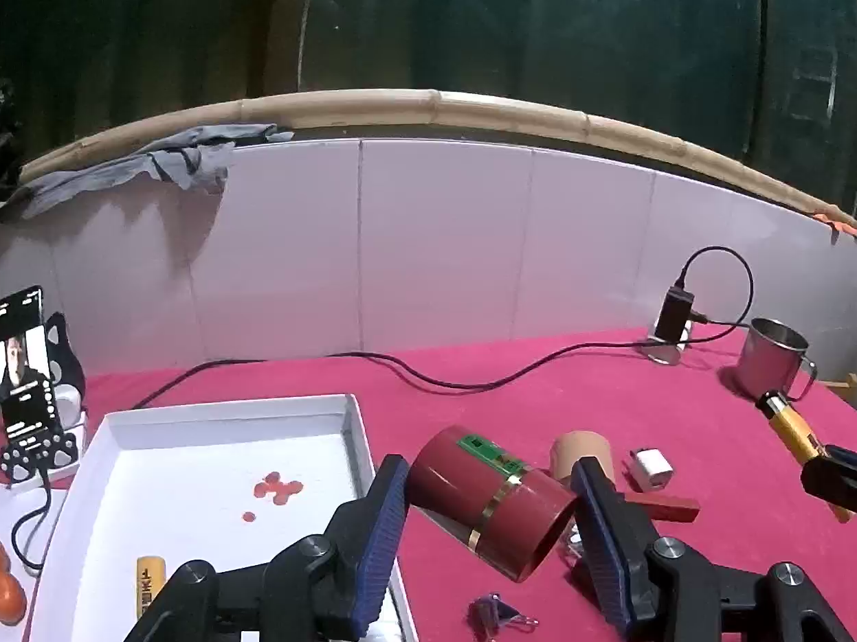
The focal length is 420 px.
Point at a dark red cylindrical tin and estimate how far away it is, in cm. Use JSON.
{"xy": [494, 505], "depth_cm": 10.0}
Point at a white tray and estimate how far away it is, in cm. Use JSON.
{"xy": [234, 409], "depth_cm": 32.3}
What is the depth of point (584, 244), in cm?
53.5
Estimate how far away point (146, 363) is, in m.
0.389
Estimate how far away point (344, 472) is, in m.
0.329
